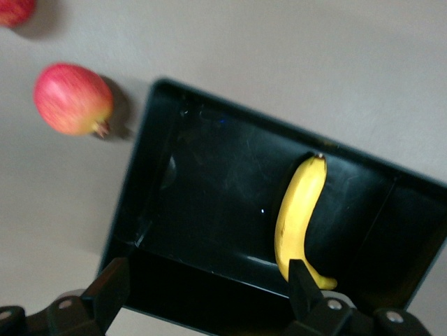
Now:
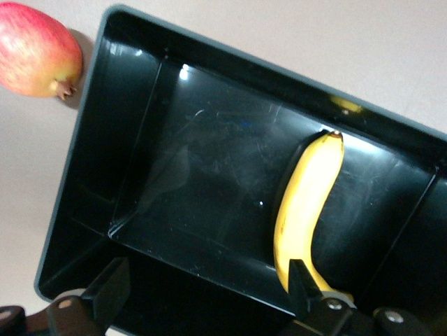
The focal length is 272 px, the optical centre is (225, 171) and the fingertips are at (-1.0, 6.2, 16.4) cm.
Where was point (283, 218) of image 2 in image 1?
[282, 224]
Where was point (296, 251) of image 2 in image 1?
[294, 250]
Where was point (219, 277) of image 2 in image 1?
[230, 273]
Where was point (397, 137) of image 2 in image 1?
[364, 160]
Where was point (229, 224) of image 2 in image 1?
[237, 229]
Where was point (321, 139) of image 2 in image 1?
[309, 161]
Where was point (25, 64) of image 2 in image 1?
[76, 112]
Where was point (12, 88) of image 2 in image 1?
[63, 131]
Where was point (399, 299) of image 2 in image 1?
[372, 280]
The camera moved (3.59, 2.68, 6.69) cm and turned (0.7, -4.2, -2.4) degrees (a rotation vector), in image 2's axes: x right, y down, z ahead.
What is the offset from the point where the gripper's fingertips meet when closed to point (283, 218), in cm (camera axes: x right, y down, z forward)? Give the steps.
Same point in image 1: (282, 224)
Lens distortion: small
With the camera's turn undone = (282, 224) rotated by (-0.7, 4.2, 2.4) degrees = (301, 231)
Disparity in x = 301 − 283 = 18 px
Pixels from centre = 301 − 225 = 76 px
Depth = (focal length × move right − pixels from centre × move ahead) ÷ disparity = (272 × 3.59 − 76 × 6.69) ÷ 18 = (976.48 − 508.44) ÷ 18 = 468.04 ÷ 18 = 26.0 cm
Right of the camera = (x − centre x) × depth ÷ focal length = (283 − 225) × 26.0 ÷ 272 = 5.5 cm
Down from the camera = (y − centre y) × depth ÷ focal length = (218 − 171) × 26.0 ÷ 272 = 4.5 cm
Offset = (right, down, depth) − fingertips = (5.5, 4.5, 26.0) − (-1.0, 6.2, 16.4) = (6.5, -1.7, 9.6) cm
If I closed now, would that point be between the fingertips? no
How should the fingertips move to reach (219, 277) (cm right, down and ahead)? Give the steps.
Same point in image 1: (230, 273)
Lens distortion: small
With the camera's turn undone = (230, 273) rotated by (-0.7, 4.2, 2.4) degrees = (246, 278)
Disparity in x = 246 − 219 = 27 px
Pixels from centre = 246 − 225 = 21 px
Depth = (focal length × move right − pixels from centre × move ahead) ÷ disparity = (272 × 3.59 − 21 × 6.69) ÷ 27 = (976.48 − 140.49) ÷ 27 = 835.99 ÷ 27 = 31.0 cm
Right of the camera = (x − centre x) × depth ÷ focal length = (219 − 225) × 31.0 ÷ 272 = -0.7 cm
Down from the camera = (y − centre y) × depth ÷ focal length = (277 − 171) × 31.0 ÷ 272 = 12.1 cm
Offset = (right, down, depth) − fingertips = (-0.7, 12.1, 31.0) − (-1.0, 6.2, 16.4) = (0.3, 5.9, 14.6) cm
If I closed now, would that point be between the fingertips? no
